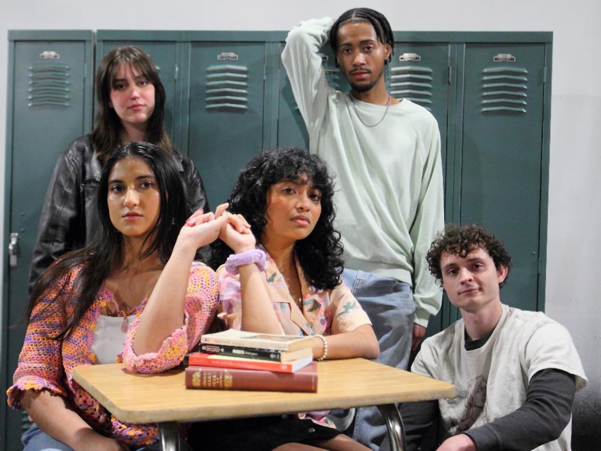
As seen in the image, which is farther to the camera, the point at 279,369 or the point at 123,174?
the point at 123,174

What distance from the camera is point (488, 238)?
2448 millimetres

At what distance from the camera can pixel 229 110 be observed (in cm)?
316

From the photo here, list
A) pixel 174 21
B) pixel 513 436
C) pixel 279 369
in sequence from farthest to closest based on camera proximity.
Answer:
pixel 174 21, pixel 513 436, pixel 279 369

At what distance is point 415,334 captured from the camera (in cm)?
296

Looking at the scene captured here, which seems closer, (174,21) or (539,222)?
(539,222)

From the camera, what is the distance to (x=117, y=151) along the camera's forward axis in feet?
6.88

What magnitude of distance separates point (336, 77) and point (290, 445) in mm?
1861

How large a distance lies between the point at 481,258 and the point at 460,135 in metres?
0.89

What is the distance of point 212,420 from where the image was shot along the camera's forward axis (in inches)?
73.2

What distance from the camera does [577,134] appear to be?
3.70 m

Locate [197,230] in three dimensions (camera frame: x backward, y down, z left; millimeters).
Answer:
(-1848, 15, 271)

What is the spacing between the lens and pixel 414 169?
119 inches

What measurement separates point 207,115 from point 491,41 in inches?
51.5

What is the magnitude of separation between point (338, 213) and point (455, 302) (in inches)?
29.2

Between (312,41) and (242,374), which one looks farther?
(312,41)

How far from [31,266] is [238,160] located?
0.99m

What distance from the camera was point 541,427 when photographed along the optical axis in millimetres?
2062

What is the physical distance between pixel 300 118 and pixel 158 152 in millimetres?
1157

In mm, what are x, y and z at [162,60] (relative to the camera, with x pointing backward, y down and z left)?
(-3174, -748, 628)

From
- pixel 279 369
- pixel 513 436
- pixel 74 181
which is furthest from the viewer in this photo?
pixel 74 181

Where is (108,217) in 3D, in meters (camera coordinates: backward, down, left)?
(-2.07, -0.02, 0.57)

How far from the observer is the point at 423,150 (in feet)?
9.89
